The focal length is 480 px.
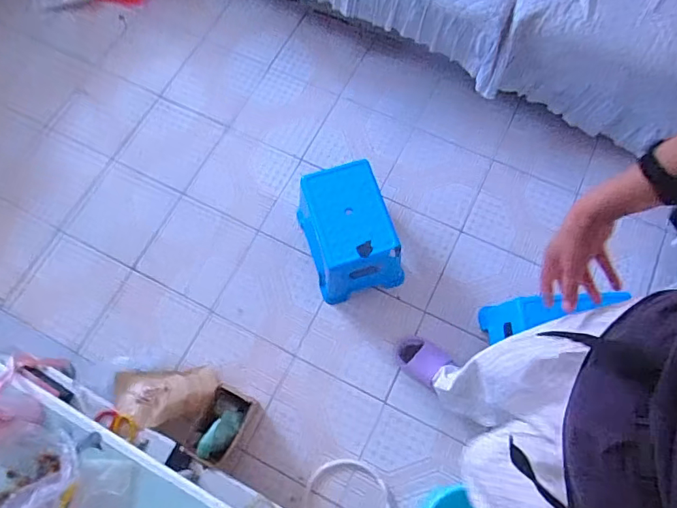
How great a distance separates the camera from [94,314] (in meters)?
1.444

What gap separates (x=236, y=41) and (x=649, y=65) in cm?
128.8

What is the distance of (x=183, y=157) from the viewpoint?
1591mm

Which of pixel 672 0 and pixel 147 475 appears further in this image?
pixel 672 0

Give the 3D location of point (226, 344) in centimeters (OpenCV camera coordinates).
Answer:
(-32.9, 26.7, 140.3)

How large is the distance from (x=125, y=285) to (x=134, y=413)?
1.438ft

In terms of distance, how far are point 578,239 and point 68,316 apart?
55.51 inches

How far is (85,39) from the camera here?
5.475 feet

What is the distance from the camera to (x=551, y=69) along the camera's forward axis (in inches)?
54.27

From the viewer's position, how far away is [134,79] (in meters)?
1.653

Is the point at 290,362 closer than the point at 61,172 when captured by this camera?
Yes

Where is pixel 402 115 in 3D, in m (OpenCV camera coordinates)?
(0.215, -0.463, 1.596)

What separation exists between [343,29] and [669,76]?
3.326ft

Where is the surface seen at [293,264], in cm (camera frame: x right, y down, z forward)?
(-14.1, 3.2, 149.1)

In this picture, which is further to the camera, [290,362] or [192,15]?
[192,15]

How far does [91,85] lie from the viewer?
1655mm

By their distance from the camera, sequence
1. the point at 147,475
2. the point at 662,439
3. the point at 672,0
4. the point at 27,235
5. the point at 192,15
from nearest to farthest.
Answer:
the point at 662,439
the point at 147,475
the point at 672,0
the point at 27,235
the point at 192,15

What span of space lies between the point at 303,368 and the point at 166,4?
1.348 m

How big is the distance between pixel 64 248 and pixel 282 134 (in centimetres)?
78.5

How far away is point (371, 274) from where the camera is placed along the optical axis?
138.3 centimetres

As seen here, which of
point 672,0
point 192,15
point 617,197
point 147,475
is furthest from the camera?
point 192,15

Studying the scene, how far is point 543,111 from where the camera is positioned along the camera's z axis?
1.489m

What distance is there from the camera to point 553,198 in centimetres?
151.8
